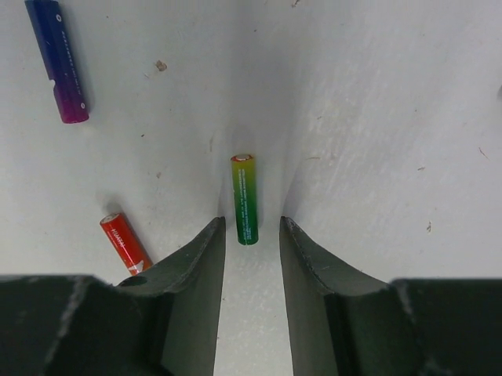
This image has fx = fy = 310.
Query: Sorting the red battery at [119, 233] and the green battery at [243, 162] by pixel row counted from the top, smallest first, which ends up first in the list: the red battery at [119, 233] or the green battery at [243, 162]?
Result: The green battery
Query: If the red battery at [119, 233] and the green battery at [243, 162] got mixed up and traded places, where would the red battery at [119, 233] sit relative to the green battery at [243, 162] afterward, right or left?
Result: Right
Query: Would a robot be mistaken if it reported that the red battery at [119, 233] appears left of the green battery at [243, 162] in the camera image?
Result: No
